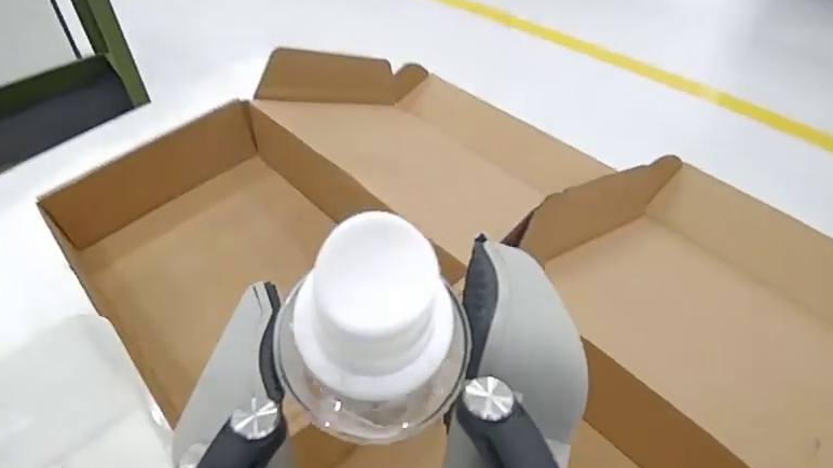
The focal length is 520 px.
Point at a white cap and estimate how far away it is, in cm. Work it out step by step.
Position in the image: (370, 313)
Opposite edges: (335, 393), (420, 233)
Size in pixels = √((420 - 335)² + (393 - 233)²) = 181 px
Physical size ≈ 3.2 cm
Distance from the camera = focal length × physical size / size in pixels = 520 × 3.2 / 181 = 9.2 cm
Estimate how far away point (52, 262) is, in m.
0.484
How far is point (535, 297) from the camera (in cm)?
10.8
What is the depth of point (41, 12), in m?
1.824
